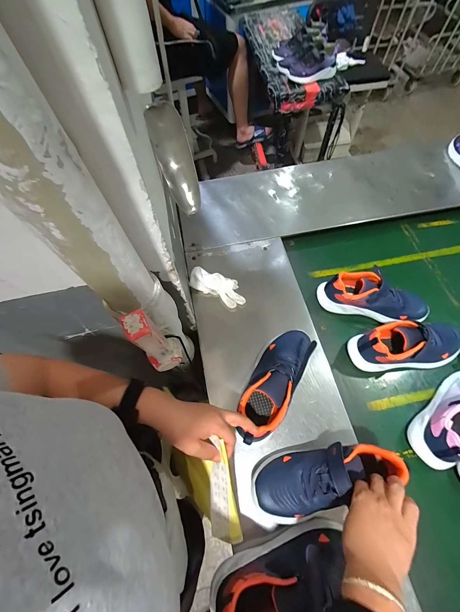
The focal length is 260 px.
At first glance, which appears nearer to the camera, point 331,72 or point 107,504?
point 107,504

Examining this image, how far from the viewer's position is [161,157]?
46.8 centimetres

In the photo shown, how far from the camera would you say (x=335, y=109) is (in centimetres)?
112.7

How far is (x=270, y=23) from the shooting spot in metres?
1.287

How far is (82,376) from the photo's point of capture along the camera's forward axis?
1.128 feet

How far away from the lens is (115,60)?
0.234 metres

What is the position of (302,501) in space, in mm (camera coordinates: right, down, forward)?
(111, 302, 401)

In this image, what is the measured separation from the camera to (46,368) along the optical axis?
0.323 m

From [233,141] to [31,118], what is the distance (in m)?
2.223

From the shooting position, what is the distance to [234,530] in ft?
1.383

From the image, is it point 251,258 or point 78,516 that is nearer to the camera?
point 78,516

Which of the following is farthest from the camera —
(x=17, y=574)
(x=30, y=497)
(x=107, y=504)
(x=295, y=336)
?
(x=295, y=336)

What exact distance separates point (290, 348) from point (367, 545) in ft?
0.984

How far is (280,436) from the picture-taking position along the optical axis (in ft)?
1.656

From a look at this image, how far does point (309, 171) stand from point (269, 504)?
0.902 metres

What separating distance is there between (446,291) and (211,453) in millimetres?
724

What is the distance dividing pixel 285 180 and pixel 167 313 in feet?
2.252

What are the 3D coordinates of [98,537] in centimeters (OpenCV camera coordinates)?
(-9.8, 17.2, 19.4)

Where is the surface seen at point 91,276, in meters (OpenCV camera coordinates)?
(-0.136, -0.029, 0.257)

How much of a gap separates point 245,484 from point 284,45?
61.97 inches

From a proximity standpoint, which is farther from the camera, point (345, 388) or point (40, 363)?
point (345, 388)

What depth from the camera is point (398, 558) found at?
11.41 inches

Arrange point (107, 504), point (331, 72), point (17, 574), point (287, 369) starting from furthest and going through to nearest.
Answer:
point (331, 72)
point (287, 369)
point (107, 504)
point (17, 574)
